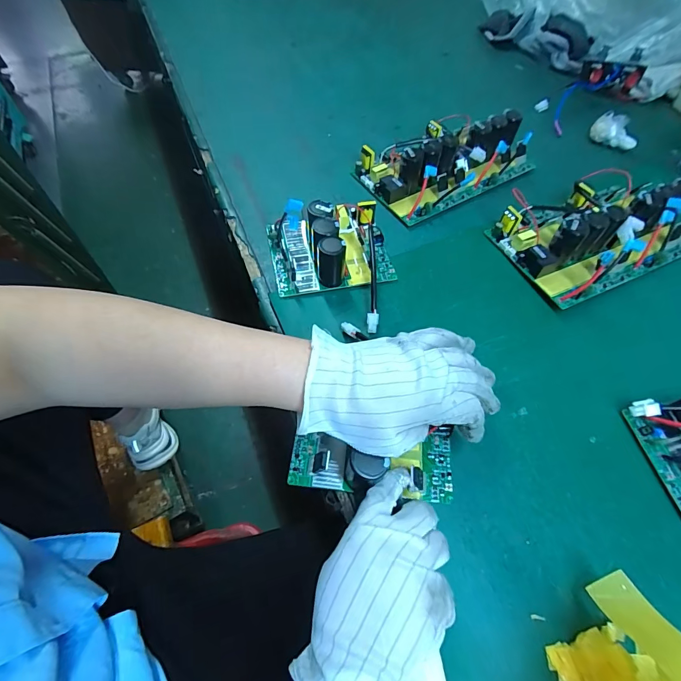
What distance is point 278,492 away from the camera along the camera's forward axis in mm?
988

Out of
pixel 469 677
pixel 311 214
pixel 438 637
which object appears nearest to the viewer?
pixel 438 637

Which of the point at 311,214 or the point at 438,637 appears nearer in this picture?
the point at 438,637

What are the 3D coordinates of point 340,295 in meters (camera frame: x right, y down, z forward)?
(0.000, -0.051, 0.423)

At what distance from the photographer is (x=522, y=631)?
0.880 ft

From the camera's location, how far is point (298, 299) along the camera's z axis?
1.364 feet

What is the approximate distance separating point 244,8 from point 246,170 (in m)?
0.690

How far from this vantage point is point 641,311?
41.1 cm

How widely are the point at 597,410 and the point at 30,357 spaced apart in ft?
1.502

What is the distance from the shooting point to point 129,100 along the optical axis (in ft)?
6.729

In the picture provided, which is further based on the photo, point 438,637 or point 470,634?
point 470,634

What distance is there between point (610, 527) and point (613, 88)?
0.774 metres

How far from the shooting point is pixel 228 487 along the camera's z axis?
0.983 meters

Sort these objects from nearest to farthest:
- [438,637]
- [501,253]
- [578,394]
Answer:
[438,637], [578,394], [501,253]

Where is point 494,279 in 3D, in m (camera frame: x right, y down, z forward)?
(0.182, -0.072, 0.437)

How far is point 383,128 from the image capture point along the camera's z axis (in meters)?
0.593

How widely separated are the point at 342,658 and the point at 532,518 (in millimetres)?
188

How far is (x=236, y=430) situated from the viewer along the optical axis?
105.8 cm

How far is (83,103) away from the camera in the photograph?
82.59 inches

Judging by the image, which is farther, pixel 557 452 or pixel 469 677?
pixel 557 452

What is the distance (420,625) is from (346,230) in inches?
15.80

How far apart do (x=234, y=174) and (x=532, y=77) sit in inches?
24.84

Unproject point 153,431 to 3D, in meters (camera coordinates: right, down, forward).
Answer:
(-0.374, 0.182, 0.739)
